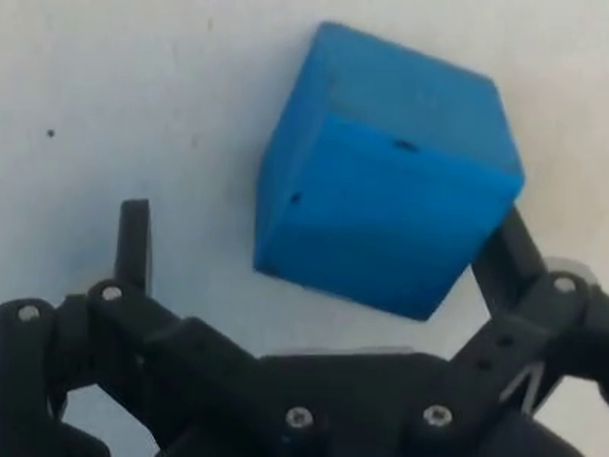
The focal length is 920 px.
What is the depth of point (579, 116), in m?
0.256
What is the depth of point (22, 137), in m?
0.277
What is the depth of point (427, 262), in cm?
21.2
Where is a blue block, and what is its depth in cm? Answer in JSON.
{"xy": [390, 165], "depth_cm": 19.7}
